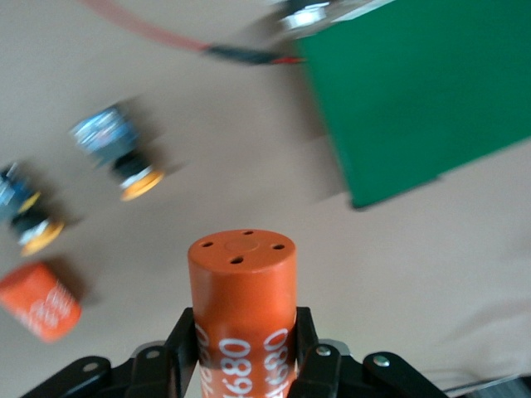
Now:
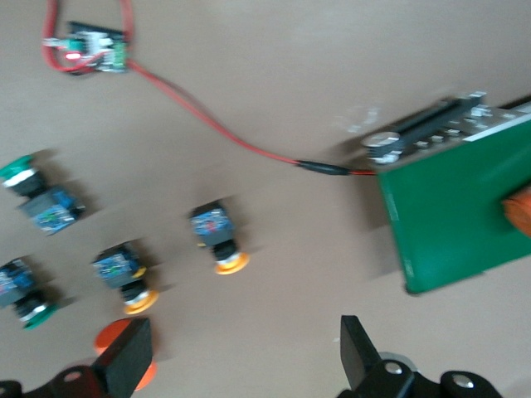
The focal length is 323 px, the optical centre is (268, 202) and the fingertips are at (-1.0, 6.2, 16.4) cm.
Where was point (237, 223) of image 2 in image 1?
[146, 134]
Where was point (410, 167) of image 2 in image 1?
[340, 25]
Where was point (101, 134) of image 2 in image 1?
out of view
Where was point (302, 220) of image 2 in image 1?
[227, 128]
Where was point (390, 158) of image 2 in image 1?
[314, 15]
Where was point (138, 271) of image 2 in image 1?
[26, 202]
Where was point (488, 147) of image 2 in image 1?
out of view
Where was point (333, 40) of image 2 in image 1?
out of view
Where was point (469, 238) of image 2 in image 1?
[416, 130]
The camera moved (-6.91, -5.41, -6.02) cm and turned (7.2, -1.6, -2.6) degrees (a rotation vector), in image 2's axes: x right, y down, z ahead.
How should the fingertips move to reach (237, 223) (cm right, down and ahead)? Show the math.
Same point in image 1: (146, 134)
Lens distortion: small
With the camera's turn undone = (146, 134) rotated by (-7.2, 1.6, 2.6) degrees = (161, 171)
Disparity in x = 161 - 237 = -76 px
Pixels from centre = 161 - 268 = -107 px
Depth = (focal length · move right - pixels from centre · move ahead) / disparity = (323 · (-6.91) - (-107) · (-6.02)) / (-76) = (-2231.93 - 644.14) / (-76) = -2876.07 / (-76) = 37.8 cm
Right of the camera = (x - centre x) · depth / focal length = (237 - 268) · 37.8 / 323 = -3.6 cm
Down from the camera = (y - centre y) · depth / focal length = (223 - 202) · 37.8 / 323 = 2.5 cm
From the fingertips = (right, down, depth) - fingertips = (-3.6, 2.5, 37.8) - (-1.0, 6.2, 16.4) = (-2.6, -3.7, 21.4) cm
Would the fingertips close on that exact spot? no
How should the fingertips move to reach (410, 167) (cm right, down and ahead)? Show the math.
Same point in image 1: (340, 25)
Lens distortion: small
With the camera's turn undone = (340, 25) rotated by (-7.2, 1.6, 2.6) degrees = (352, 77)
Disparity in y = 77 - 167 = -90 px
Pixels from centre = 77 - 202 = -125 px
Depth = (focal length · move down - pixels from centre · move ahead) / disparity = (323 · (-5.41) - (-125) · (-6.02)) / (-90) = (-1747.43 - 752.5) / (-90) = -2499.93 / (-90) = 27.8 cm
Right of the camera = (x - centre x) · depth / focal length = (410 - 268) · 27.8 / 323 = 12.2 cm
Down from the camera = (y - centre y) · depth / focal length = (167 - 202) · 27.8 / 323 = -3.0 cm
From the fingertips = (right, down, depth) - fingertips = (12.2, -3.0, 27.8) - (-1.0, 6.2, 16.4) = (13.2, -9.2, 11.4) cm
Would the fingertips close on that exact spot? no
